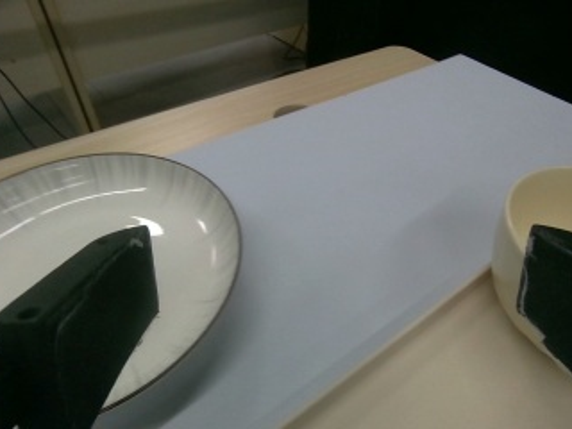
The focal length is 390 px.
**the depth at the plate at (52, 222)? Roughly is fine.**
around 25 cm

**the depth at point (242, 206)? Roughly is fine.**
around 28 cm

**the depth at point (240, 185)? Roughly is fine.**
around 30 cm

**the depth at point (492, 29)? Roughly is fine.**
around 83 cm

